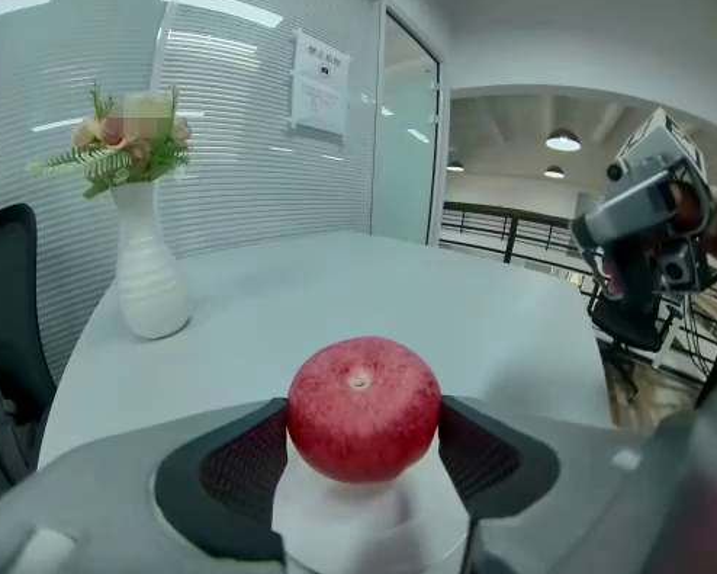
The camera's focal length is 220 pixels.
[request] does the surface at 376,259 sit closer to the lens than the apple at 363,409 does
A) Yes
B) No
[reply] B) No
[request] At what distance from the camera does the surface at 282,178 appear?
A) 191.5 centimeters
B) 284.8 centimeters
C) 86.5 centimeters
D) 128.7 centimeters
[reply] C) 86.5 centimeters
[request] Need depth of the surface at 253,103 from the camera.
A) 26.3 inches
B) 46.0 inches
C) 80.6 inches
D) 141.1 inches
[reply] A) 26.3 inches
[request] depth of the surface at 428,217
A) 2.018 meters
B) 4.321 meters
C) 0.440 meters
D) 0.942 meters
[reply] A) 2.018 meters
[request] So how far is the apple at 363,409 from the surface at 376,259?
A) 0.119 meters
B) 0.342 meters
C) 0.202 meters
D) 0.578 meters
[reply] D) 0.578 meters
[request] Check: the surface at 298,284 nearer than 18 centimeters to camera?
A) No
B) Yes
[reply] A) No
